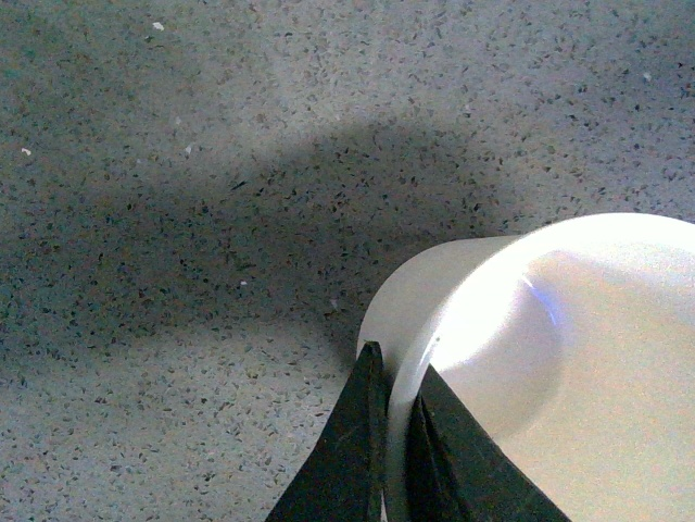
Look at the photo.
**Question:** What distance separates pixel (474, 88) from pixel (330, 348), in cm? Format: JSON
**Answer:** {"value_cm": 11.2}

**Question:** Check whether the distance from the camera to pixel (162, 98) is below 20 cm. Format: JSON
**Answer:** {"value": true}

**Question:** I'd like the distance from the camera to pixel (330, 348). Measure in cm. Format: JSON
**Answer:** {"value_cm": 16.2}

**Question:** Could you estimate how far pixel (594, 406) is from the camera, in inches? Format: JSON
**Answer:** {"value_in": 5.6}

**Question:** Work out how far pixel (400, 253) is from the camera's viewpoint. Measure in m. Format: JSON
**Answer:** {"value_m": 0.163}

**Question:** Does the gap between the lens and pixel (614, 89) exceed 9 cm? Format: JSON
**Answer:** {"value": true}

